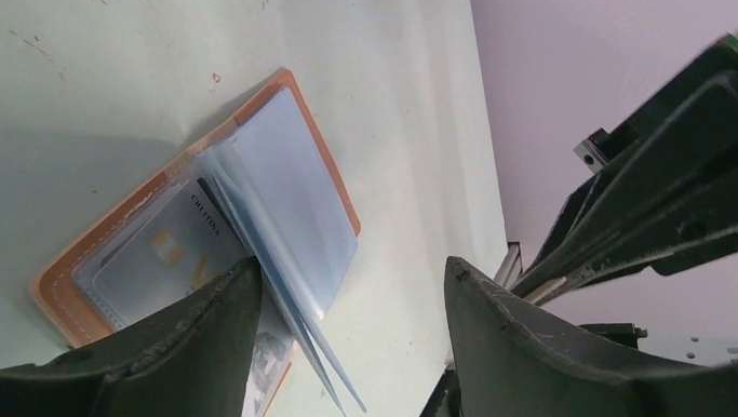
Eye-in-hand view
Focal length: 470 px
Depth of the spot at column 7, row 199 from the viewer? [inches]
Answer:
The spot at column 7, row 199 sits about 4.7 in away.
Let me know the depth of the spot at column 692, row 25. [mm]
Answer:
That's 591 mm.
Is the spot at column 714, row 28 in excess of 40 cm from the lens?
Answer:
Yep
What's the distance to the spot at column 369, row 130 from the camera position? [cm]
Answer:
31.6 cm, roughly.
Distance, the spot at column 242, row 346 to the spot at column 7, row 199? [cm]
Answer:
The distance is about 7.4 cm.
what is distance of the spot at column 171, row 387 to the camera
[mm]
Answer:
Around 75 mm.
